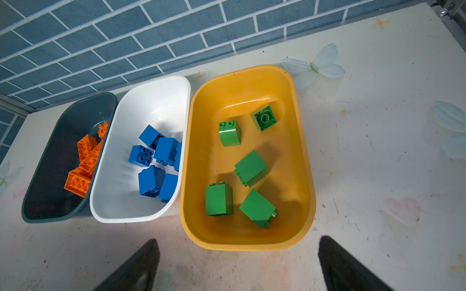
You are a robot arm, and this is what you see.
[request] If the gripper is at the image centre, which way, right or left, must it move in the image to get away from the blue lego near x=149, y=136?
[reply] Right.
[request] If the true camera distance of the green lego near x=256, y=206 were mistakenly recorded as the distance of the blue lego near x=149, y=136, would the recorded value for the blue lego near x=149, y=136 be too high or too low?
[reply] Too low.
[request] If objects are stored in an array ordered by image column, with index 0 at the left, which gets index 0: the green lego near x=256, y=206 or the blue lego near x=149, y=136?
[reply] The blue lego.
